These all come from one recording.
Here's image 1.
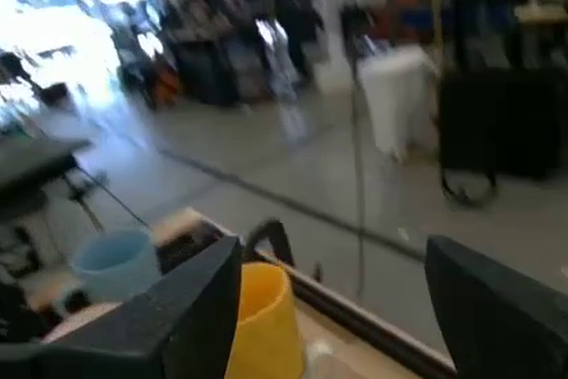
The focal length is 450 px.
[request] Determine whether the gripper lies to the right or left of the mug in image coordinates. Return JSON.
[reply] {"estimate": "right"}
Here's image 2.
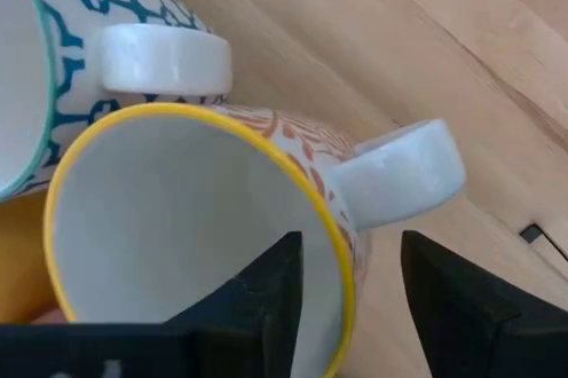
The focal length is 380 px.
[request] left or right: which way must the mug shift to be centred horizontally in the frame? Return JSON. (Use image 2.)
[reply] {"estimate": "right"}
